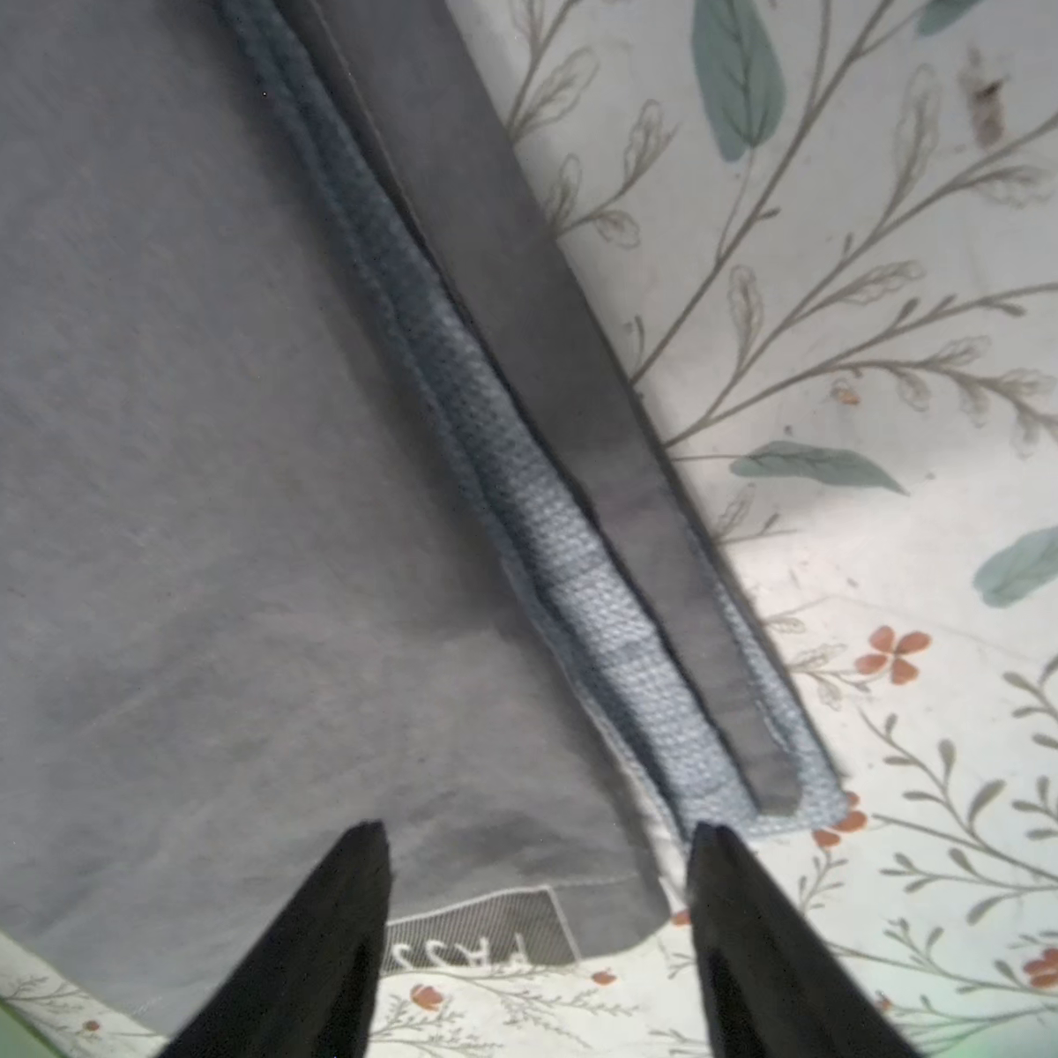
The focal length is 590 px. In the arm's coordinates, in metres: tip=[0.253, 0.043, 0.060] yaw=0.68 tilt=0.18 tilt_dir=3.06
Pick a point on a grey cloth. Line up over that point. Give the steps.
Grey cloth: at (127, 629)
Going straight down, the gripper lands at: (581, 667)
Gap right in the image: about -0.097 m
Gap up in the image: about 0.015 m
Image right, in the arm's axes = (cos(yaw), sin(yaw)) = (cos(0.68), sin(0.68)) = (0.778, 0.629)
Image up, in the arm's axes = (-sin(yaw), cos(yaw)) = (-0.629, 0.778)
Move = gap right * image right + gap up * image up = -0.097 * (0.778, 0.629) + 0.015 * (-0.629, 0.778) = (-0.085, -0.049) m
Target = tip + move = (0.253, 0.043) + (-0.085, -0.049) = (0.168, -0.006) m
Distance to move = sqrt((-0.085)^2 + (-0.049)^2) = 0.098 m
Lined up already (within 0.02 m)? 0.098 >= 0.02, so no
